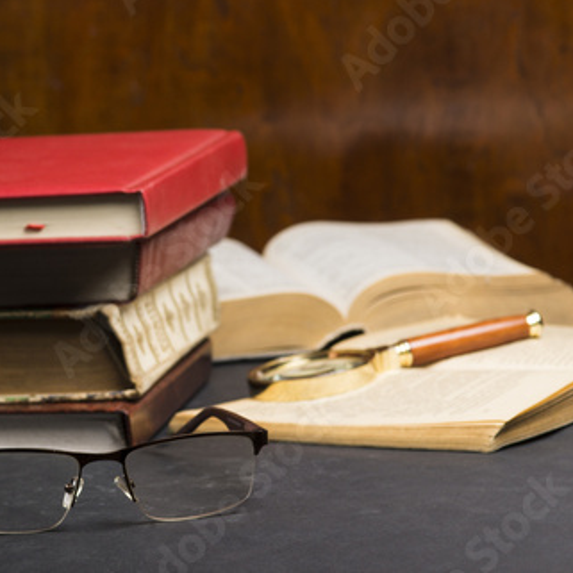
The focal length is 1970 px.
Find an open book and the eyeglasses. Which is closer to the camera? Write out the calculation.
Open book: pixel (368, 284), depth ≈ 104.4 cm
Eyeglasses: pixel (59, 475), depth ≈ 80.6 cm
Compare the depths: 80.6 < 104.4
Answer: eyeglasses
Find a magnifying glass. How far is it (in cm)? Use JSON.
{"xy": [377, 361], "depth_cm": 90.3}
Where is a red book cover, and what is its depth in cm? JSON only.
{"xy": [15, 190], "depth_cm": 81.8}
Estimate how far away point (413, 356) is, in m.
0.910
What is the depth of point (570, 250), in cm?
143.0
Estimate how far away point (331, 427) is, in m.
0.841
